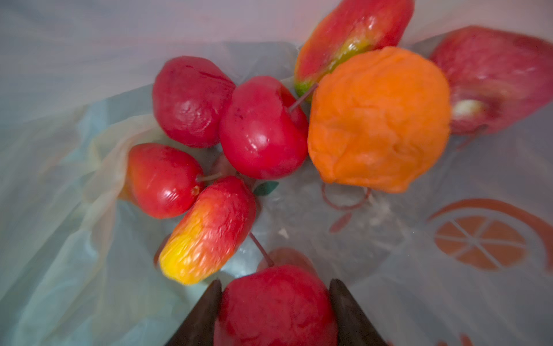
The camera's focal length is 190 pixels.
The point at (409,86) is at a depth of 7.9cm.
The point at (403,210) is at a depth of 12.6cm.
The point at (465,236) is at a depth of 11.6cm.
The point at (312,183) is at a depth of 14.3cm.
